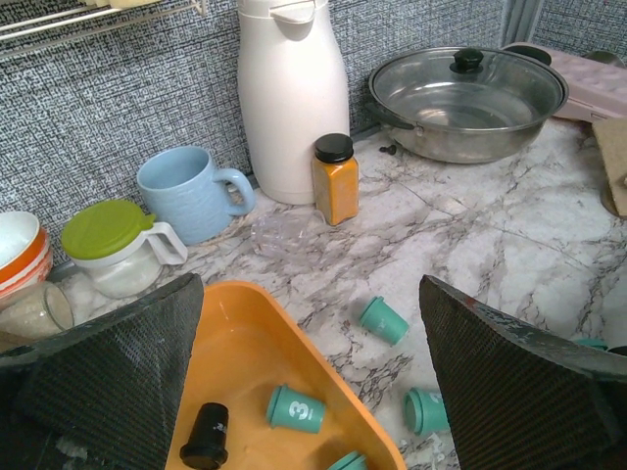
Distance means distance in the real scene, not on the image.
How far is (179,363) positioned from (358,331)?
0.277m

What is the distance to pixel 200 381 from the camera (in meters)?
0.352

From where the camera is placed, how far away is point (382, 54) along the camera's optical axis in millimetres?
642

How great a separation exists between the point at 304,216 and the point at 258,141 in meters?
0.108

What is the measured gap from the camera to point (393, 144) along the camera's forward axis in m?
0.604

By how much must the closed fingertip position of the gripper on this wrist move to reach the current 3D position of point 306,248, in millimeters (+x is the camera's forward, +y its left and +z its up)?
(315, 2, 4)

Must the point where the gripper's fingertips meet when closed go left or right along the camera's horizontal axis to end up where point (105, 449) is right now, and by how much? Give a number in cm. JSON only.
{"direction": "left", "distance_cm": 4.0}

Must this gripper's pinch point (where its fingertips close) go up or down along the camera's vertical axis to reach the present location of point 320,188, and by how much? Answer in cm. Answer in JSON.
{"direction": "up", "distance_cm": 7.6}

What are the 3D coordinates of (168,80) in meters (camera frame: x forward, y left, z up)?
(0.478, 0.181, 0.195)

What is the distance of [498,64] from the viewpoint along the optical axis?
1.997ft

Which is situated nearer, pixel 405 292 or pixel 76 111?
pixel 405 292

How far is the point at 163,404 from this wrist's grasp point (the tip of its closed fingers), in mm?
62

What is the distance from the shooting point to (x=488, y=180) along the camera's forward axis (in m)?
0.527

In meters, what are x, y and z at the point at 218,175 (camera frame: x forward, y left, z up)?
(0.445, 0.109, 0.070)

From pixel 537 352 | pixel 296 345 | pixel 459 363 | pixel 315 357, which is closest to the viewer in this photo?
pixel 537 352

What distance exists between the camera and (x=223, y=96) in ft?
1.739

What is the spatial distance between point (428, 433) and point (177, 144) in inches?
18.04

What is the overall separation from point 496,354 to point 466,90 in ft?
2.120

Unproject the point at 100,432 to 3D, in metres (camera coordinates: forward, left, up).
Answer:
(0.081, 0.046, -0.042)

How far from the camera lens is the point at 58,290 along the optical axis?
40.5cm

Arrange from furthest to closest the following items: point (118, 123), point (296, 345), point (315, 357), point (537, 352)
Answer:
point (118, 123), point (296, 345), point (315, 357), point (537, 352)

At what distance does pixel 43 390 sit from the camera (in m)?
0.065

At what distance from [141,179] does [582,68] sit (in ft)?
2.243

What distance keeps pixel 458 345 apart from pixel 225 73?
50.2cm

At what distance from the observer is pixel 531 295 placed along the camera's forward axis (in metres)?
0.395

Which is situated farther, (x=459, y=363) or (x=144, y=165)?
(x=144, y=165)

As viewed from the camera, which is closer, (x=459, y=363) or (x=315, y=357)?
(x=459, y=363)
